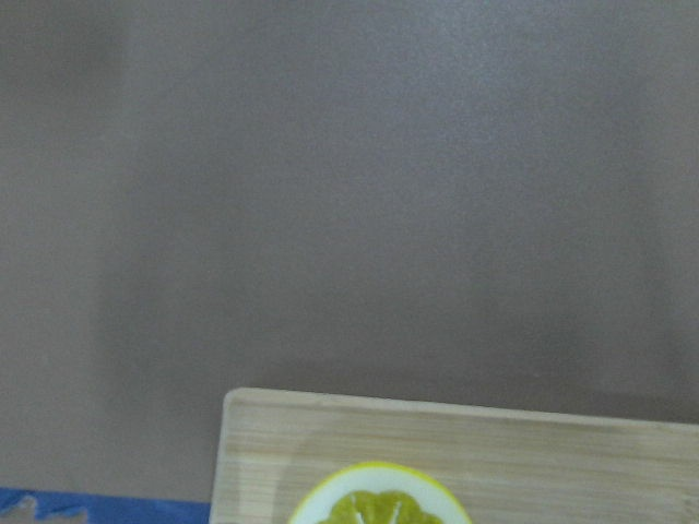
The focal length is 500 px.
Query: Say whether the point at (x=516, y=498) sits closer to the lens than the point at (x=639, y=143) does.
Result: Yes
Query: Which one is more in the foreground, the point at (x=339, y=22) or the point at (x=452, y=499)?
Result: The point at (x=452, y=499) is in front.
Query: Distance, the point at (x=583, y=406) to the point at (x=452, y=499)?
Result: I get 6.5 cm.
Query: Can you tell how far the point at (x=205, y=179) is from the camera?
Result: Approximately 20.5 cm.
Query: camera to the point at (x=215, y=242) distance pls
Result: Depth: 20.0 cm.
Query: What is the Euclidean distance between the point at (x=516, y=498) and the point at (x=215, y=242)?
Result: Roughly 14.1 cm in a straight line.
